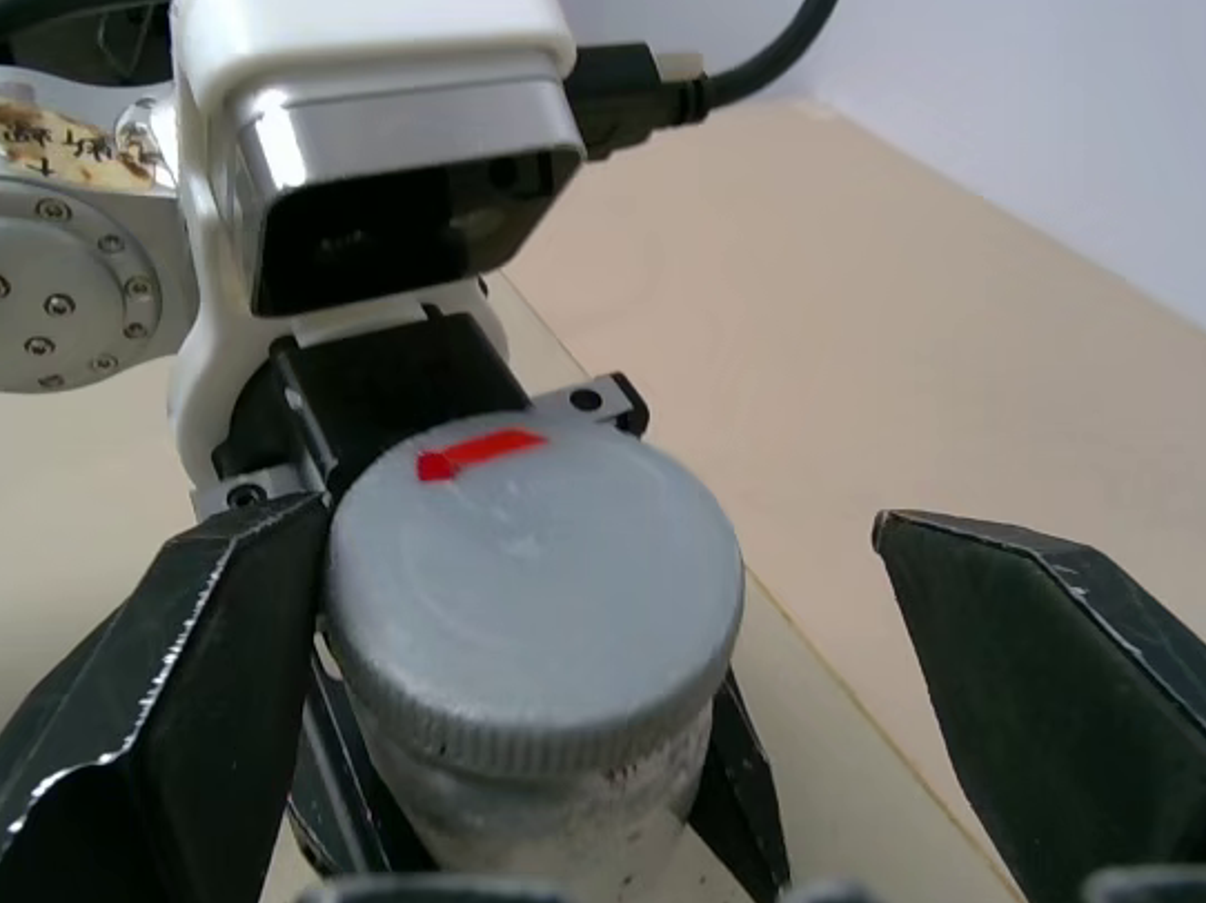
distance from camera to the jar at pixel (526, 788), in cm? 8.7cm
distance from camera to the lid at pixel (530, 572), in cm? 9.6cm
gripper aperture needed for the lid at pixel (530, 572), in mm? 45mm
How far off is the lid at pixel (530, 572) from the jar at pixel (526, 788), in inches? 0.9in
